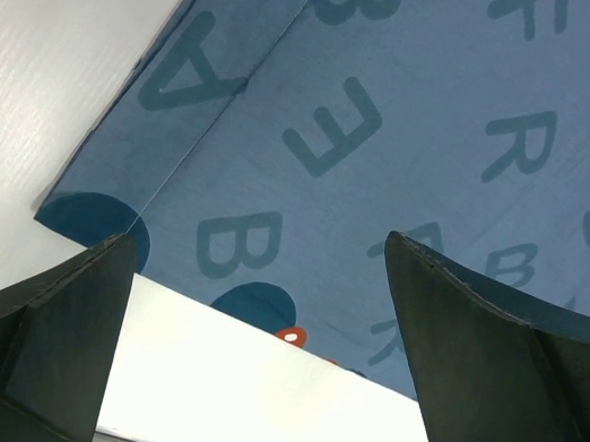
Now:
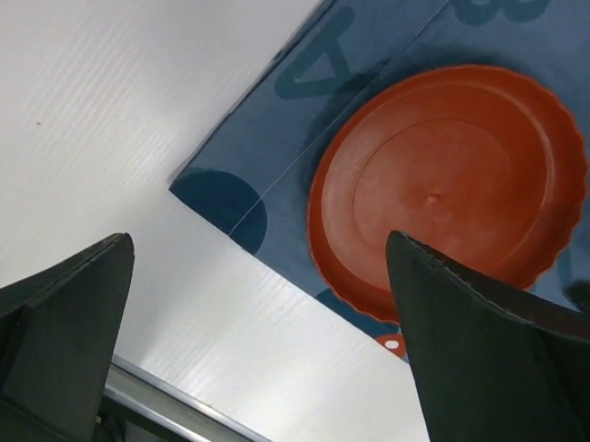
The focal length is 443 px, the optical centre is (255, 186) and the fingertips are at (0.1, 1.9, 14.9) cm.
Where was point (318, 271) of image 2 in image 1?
[209, 281]
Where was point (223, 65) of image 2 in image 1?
[77, 78]
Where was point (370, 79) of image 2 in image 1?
[239, 84]
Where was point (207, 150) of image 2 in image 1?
[73, 172]
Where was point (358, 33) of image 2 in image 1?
[221, 37]
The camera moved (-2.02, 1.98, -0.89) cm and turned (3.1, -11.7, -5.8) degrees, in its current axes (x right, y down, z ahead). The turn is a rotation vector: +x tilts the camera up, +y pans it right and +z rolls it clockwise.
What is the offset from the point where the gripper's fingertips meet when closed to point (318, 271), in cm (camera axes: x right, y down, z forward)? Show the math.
Same point in image 1: (209, 281)
Lens distortion: small
Without the rotation = (209, 281) rotated by (-3.1, 11.7, 5.8) degrees = (289, 306)
Parallax in y = 306 − 271 = 35 px
Pixels from centre = 306 − 186 = 120 px
Depth = (focal length × move down − pixels from centre × move ahead) / parallax = (443 × 1.98 − 120 × (-0.89)) / 35 = (877.14 − (-106.8)) / 35 = 983.94 / 35 = 28.1 cm
Right of the camera = (x − centre x) × depth / focal length = (318 − 255) × 28.1 / 443 = 4.0 cm
Down from the camera = (y − centre y) × depth / focal length = (271 − 186) × 28.1 / 443 = 5.4 cm
From the fingertips = (right, down, depth) − fingertips = (4.0, 5.4, 28.1) − (0.1, 1.9, 14.9) = (3.9, 3.5, 13.2) cm
Between the fingers? no
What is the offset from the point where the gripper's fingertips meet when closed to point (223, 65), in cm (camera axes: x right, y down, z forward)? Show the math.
Same point in image 1: (77, 78)
Lens distortion: small
Without the rotation = (77, 78) rotated by (-3.1, 11.7, 5.8) degrees = (186, 96)
Parallax in x = 186 − 223 = -37 px
Pixels from centre = 186 − 255 = -69 px
Depth = (focal length × move right − pixels from centre × move ahead) / parallax = (443 × (-2.02) − (-69) × (-0.89)) / (-37) = (-894.86 − 61.41) / (-37) = -956.27 / (-37) = 25.8 cm
Right of the camera = (x − centre x) × depth / focal length = (223 − 255) × 25.8 / 443 = -1.9 cm
Down from the camera = (y − centre y) × depth / focal length = (65 − 186) × 25.8 / 443 = -7.0 cm
From the fingertips = (right, down, depth) − fingertips = (-1.9, -7.0, 25.8) − (0.1, 1.9, 14.9) = (-2.0, -8.9, 10.9) cm
Between the fingers? no
